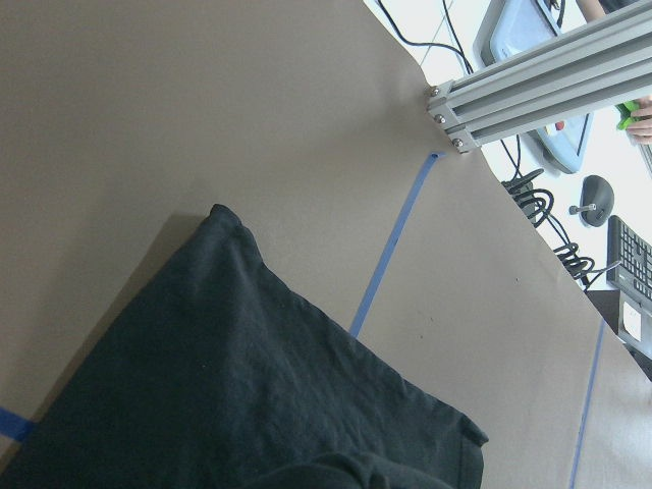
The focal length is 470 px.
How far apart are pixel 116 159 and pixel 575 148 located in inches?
31.64

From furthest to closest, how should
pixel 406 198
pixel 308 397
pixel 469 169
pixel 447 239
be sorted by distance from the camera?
pixel 469 169 > pixel 447 239 > pixel 406 198 > pixel 308 397

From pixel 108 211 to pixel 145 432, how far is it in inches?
4.94

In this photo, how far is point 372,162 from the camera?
0.406 metres

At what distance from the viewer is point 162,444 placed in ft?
0.883

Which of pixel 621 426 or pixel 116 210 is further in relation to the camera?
pixel 621 426

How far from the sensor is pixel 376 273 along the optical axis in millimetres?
397

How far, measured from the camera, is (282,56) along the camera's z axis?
35.6 centimetres

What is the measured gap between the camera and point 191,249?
0.940 ft

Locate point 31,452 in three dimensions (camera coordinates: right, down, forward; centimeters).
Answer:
(-14.4, 10.0, 23.0)

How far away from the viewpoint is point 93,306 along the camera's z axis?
258mm

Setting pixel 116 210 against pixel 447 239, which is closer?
pixel 116 210

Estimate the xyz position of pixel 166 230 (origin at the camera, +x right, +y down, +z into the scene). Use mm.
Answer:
(-97, -10, 289)

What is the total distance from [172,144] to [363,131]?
0.169 m

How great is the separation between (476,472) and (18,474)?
37.3cm

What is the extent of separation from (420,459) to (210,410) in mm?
202

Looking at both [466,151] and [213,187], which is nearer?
[213,187]

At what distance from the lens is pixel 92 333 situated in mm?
256

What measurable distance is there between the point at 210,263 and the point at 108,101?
11.0 cm

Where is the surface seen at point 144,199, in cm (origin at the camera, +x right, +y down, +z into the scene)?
(-10.8, -2.9, 28.2)

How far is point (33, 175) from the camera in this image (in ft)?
0.805

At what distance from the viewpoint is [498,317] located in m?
0.505

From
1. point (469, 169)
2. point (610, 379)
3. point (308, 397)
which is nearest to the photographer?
point (308, 397)
